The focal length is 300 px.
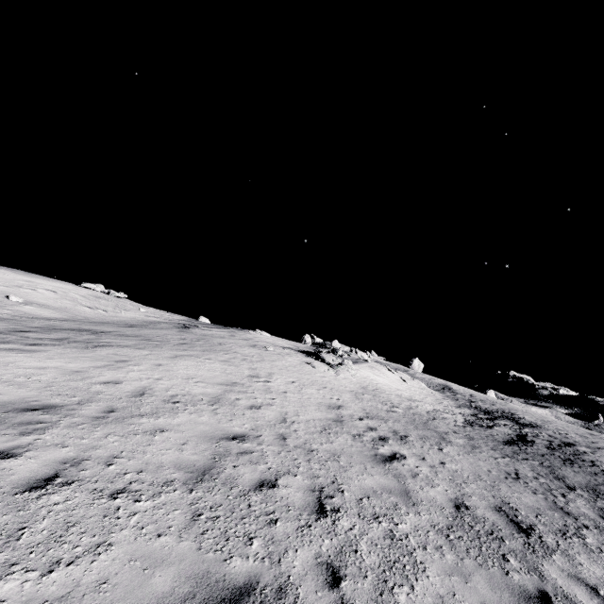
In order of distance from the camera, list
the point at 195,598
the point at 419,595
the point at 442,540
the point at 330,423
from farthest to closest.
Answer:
the point at 330,423 > the point at 442,540 > the point at 419,595 > the point at 195,598

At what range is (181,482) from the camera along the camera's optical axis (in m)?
4.95

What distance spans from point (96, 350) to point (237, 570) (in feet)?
34.2

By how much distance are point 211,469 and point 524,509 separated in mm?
6892

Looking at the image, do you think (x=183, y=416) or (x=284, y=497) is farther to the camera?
(x=183, y=416)

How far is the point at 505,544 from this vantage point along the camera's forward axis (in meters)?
5.22

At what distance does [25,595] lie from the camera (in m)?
2.76

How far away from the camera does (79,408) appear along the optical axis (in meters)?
6.77

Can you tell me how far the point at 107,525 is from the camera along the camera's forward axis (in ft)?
12.3

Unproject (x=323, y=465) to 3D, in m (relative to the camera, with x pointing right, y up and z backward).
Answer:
(0.47, -3.63, -6.69)

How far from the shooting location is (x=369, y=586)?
3693mm

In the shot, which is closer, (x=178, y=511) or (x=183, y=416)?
(x=178, y=511)

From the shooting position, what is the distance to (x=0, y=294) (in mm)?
15508

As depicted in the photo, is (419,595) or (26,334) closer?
(419,595)

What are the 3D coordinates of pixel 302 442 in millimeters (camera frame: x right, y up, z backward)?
(12, -3607, -7773)

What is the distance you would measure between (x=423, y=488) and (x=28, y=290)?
22.2 meters

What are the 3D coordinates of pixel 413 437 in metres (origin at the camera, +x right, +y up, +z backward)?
(3.87, -4.69, -10.45)

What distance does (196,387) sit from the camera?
32.5 feet

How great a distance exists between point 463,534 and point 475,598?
1.53m

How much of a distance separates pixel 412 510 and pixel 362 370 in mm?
14581

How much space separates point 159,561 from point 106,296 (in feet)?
83.6

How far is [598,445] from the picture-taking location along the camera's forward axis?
1580cm

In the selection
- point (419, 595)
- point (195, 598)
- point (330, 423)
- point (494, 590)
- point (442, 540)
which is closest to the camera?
point (195, 598)
